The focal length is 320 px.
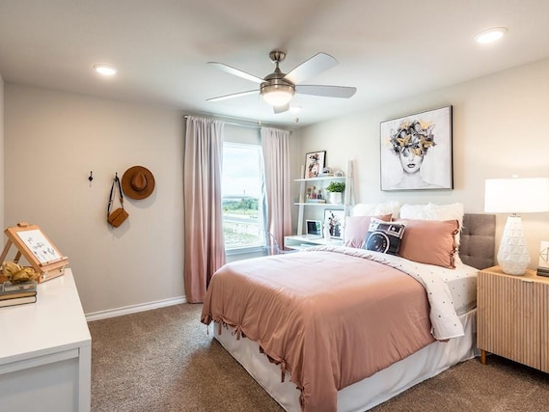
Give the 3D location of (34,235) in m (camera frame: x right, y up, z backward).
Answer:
(-1.58, -0.20, -2.07)

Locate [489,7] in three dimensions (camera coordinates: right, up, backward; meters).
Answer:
(1.25, 1.15, -1.84)

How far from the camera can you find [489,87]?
288cm

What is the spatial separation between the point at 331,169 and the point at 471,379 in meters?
2.90

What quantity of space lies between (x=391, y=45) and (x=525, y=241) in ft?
5.85

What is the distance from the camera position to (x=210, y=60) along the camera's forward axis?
2535 millimetres

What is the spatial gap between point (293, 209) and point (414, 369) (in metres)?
3.13

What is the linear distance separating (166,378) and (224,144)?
9.72ft

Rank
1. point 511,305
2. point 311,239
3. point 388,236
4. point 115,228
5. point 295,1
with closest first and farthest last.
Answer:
1. point 295,1
2. point 511,305
3. point 388,236
4. point 115,228
5. point 311,239

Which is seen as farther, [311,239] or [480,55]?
[311,239]

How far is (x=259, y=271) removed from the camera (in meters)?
2.55

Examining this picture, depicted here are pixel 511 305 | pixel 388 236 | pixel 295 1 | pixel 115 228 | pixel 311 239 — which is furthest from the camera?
pixel 311 239

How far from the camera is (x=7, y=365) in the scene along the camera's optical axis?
1.03 m

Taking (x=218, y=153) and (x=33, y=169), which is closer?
(x=33, y=169)

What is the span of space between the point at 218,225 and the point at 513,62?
3.44 m

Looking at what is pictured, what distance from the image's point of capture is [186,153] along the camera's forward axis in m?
3.96

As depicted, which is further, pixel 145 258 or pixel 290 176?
pixel 290 176

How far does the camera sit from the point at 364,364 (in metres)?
1.83

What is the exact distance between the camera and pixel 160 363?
2.55 m

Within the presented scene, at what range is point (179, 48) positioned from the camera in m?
2.34

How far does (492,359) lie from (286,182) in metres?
3.20

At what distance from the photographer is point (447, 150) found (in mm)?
3160

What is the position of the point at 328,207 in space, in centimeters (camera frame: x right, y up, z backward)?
(78, -3, -460)
